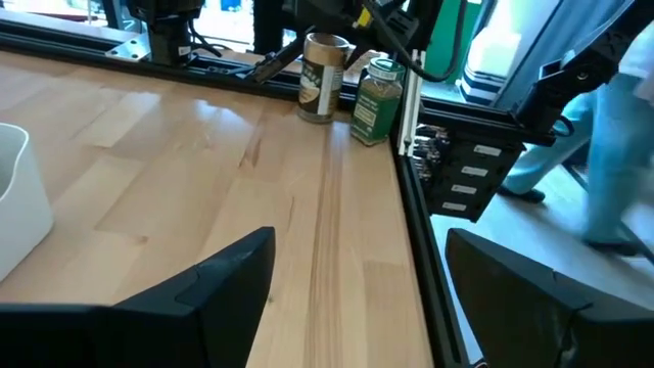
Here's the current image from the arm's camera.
(1) closer one? the green-lidded jar located at (377, 98) / pixel (204, 265)
Options: the green-lidded jar located at (377, 98) | pixel (204, 265)
Solution: pixel (204, 265)
(2) closer one? the tan-topped jar located at (324, 76) / the black frame rail located at (419, 205)
Options: the black frame rail | the tan-topped jar
Solution: the black frame rail
(3) closer one? pixel (48, 43) / pixel (217, 244)
Options: pixel (217, 244) | pixel (48, 43)
Solution: pixel (217, 244)
(4) closer one? pixel (301, 232) / pixel (249, 74)
Options: pixel (249, 74) | pixel (301, 232)
Solution: pixel (301, 232)
(5) closer one? pixel (463, 119) / pixel (195, 148)
Options: pixel (463, 119) | pixel (195, 148)
Solution: pixel (195, 148)
